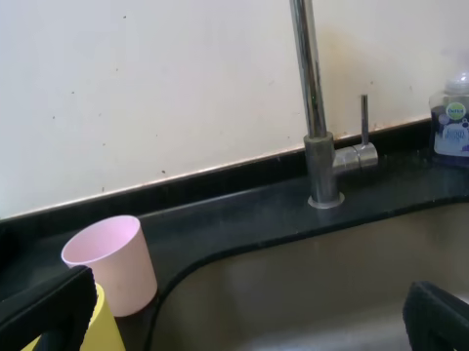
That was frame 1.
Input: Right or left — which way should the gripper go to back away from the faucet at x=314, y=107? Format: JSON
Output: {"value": "left"}
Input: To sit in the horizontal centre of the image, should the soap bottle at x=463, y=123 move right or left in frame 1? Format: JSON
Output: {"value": "left"}
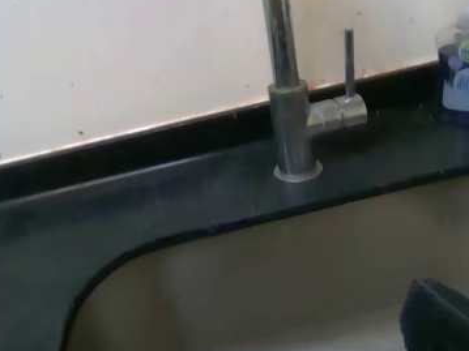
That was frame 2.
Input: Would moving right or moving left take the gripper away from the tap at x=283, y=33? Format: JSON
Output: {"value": "left"}
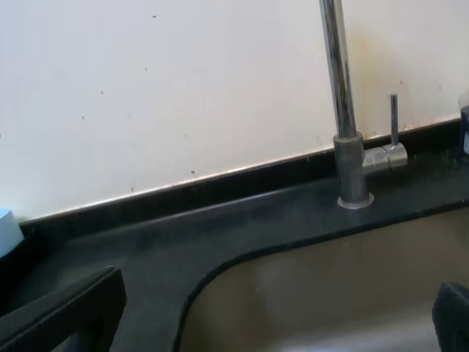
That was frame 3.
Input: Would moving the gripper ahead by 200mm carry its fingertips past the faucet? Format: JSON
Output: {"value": false}
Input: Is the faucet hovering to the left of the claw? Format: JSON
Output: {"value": false}
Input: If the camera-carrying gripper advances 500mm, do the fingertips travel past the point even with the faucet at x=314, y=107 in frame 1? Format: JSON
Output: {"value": true}
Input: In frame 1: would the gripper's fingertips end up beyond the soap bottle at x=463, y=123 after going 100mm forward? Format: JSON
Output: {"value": false}
